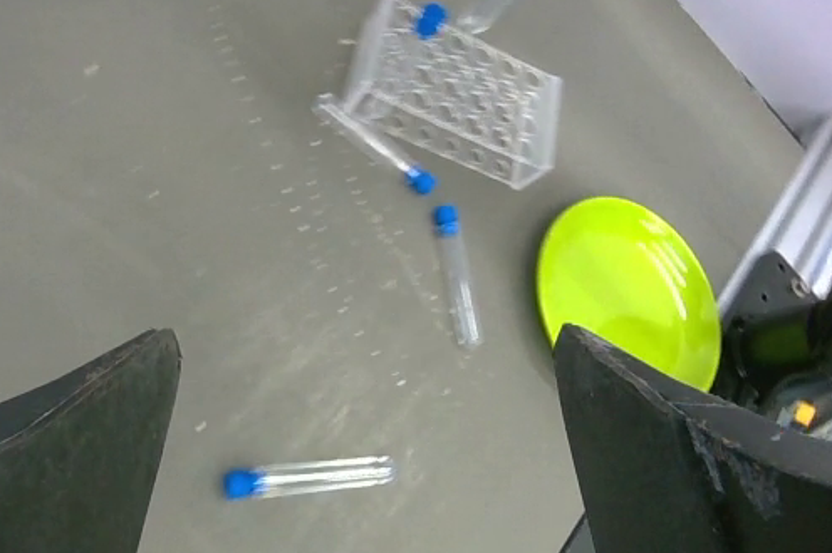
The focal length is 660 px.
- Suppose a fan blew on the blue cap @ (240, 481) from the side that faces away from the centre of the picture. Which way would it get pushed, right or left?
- Right.
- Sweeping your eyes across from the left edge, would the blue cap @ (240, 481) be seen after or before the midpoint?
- Before.
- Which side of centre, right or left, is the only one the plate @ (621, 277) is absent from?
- Left.
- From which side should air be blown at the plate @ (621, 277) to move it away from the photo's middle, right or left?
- Left.
